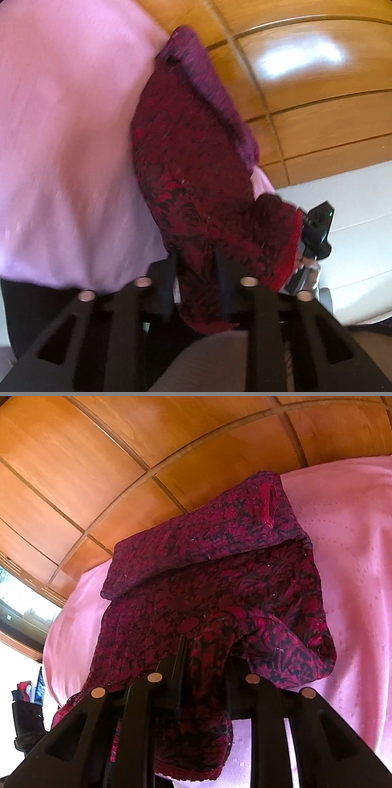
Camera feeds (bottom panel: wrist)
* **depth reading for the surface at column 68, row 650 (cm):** 48.9
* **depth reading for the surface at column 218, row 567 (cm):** 24.8
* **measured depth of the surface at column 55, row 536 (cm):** 63.8
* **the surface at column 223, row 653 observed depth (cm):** 9.4
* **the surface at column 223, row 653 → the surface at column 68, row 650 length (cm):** 61.1
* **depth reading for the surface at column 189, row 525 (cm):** 28.7
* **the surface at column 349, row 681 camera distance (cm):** 10.4
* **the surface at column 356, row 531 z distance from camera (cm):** 16.2
